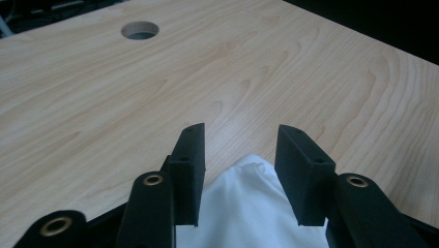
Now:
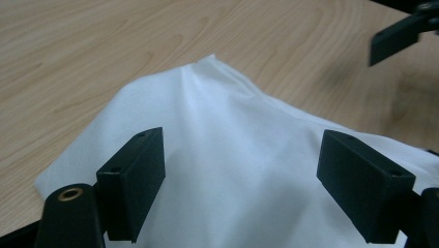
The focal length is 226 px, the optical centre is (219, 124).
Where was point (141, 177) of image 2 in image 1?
on the gripper
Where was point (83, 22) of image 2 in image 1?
[123, 80]
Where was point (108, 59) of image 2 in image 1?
[144, 130]
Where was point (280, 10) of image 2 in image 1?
[327, 73]
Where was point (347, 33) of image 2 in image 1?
[404, 106]
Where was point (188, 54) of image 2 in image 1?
[228, 128]
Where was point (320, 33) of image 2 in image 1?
[373, 105]
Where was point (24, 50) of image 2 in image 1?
[65, 114]
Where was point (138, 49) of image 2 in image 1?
[176, 118]
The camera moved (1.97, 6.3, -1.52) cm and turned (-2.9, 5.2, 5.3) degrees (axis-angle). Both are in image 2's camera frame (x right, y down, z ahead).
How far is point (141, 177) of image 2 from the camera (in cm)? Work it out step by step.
In image 1: it moves with the camera, so can't triangulate
Depth ≈ 7.4 cm
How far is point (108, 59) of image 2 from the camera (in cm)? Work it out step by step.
In image 1: (144, 130)
Lens distortion: small
Corrected for the turn = (144, 130) rotated by (2.9, -5.2, -5.3) degrees = (121, 127)
Disparity in y = 127 − 59 = 68 px
Pixels from centre = 127 − 124 = 3 px
Depth = (focal length × move down − pixels from centre × move ahead) ÷ disparity = (226 × 6.3 − 3 × (-1.52)) ÷ 68 = (1423.8 − (-4.56)) ÷ 68 = 1428.36 ÷ 68 = 21.0 cm
